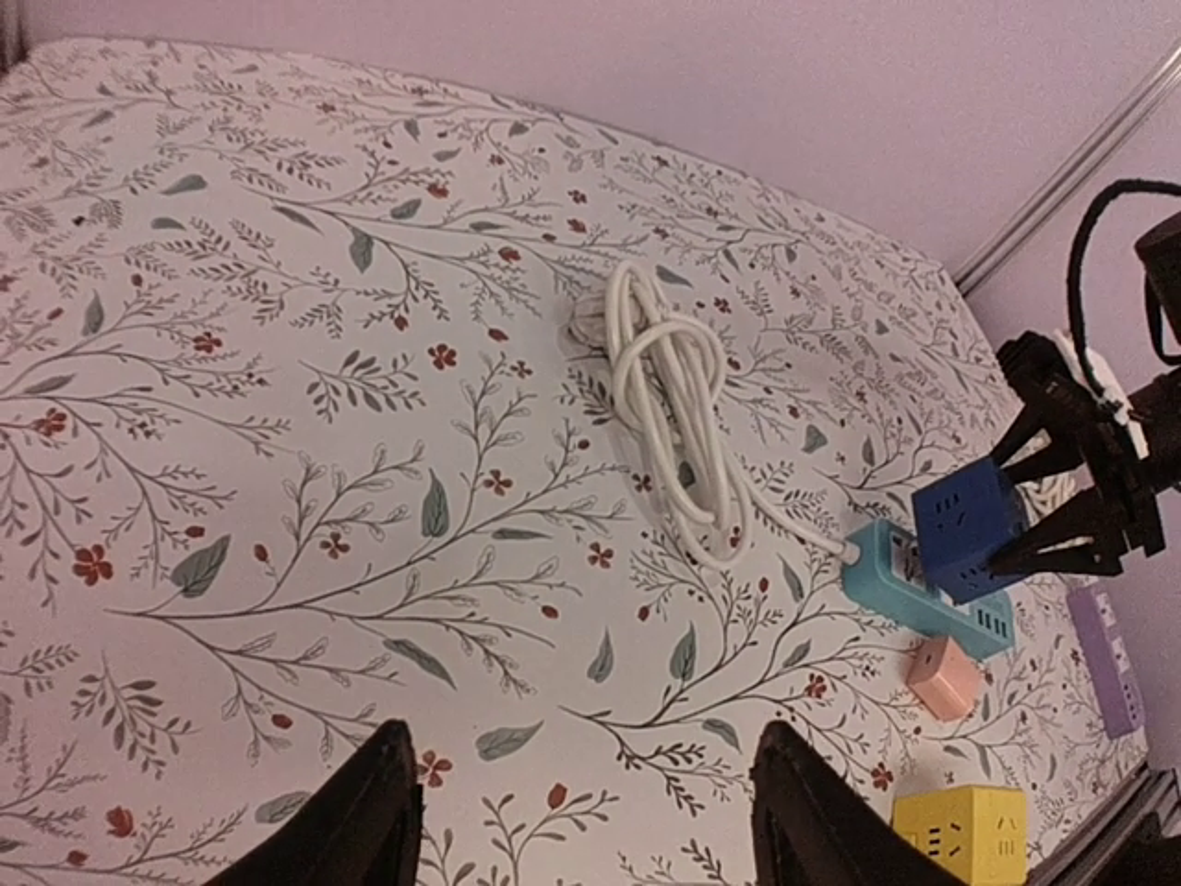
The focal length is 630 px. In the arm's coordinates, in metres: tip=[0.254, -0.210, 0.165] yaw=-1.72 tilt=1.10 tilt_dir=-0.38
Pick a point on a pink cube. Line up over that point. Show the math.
Pink cube: at (945, 678)
Going straight down, the gripper lands at: (412, 788)
Gap right in the image: about 0.304 m
Gap up in the image: about 0.055 m
Image right, in the arm's axes = (cos(yaw), sin(yaw)) = (cos(-1.72), sin(-1.72)) = (-0.149, -0.989)
Image up, in the arm's axes = (-sin(yaw), cos(yaw)) = (0.989, -0.149)
Move = gap right * image right + gap up * image up = 0.304 * (-0.149, -0.989) + 0.055 * (0.989, -0.149) = (0.009, -0.309) m
Goal = tip + move = (0.254, -0.210) + (0.009, -0.309) = (0.263, -0.519) m
Length of the move = sqrt(0.009^2 + (-0.309)^2) = 0.309 m
Lined up before moving (within 0.02 m)? 0.309 >= 0.02, so no
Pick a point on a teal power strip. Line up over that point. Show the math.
Teal power strip: at (888, 582)
Going straight down, the gripper lands at: (412, 788)
Gap right in the image: about 0.260 m
Gap up in the image: about 0.115 m
Image right, in the arm's axes = (cos(yaw), sin(yaw)) = (cos(-1.72), sin(-1.72)) = (-0.149, -0.989)
Image up, in the arm's axes = (-sin(yaw), cos(yaw)) = (0.989, -0.149)
Move = gap right * image right + gap up * image up = 0.260 * (-0.149, -0.989) + 0.115 * (0.989, -0.149) = (0.075, -0.274) m
Goal = tip + move = (0.254, -0.210) + (0.075, -0.274) = (0.329, -0.484) m
Length of the move = sqrt(0.075^2 + (-0.274)^2) = 0.284 m
Lined up before moving (within 0.02 m)? 0.284 >= 0.02, so no
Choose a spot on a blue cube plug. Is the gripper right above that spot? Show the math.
Blue cube plug: at (969, 515)
Going straight down, the gripper lands at: (412, 788)
Gap right in the image: about 0.269 m
Gap up in the image: about 0.130 m
Image right, in the arm's axes = (cos(yaw), sin(yaw)) = (cos(-1.72), sin(-1.72)) = (-0.149, -0.989)
Image up, in the arm's axes = (-sin(yaw), cos(yaw)) = (0.989, -0.149)
Move = gap right * image right + gap up * image up = 0.269 * (-0.149, -0.989) + 0.130 * (0.989, -0.149) = (0.088, -0.285) m
Goal = tip + move = (0.254, -0.210) + (0.088, -0.285) = (0.342, -0.495) m
Length of the move = sqrt(0.088^2 + (-0.285)^2) = 0.298 m
Lined up (within 0.02 m)? 0.298 >= 0.02, so no
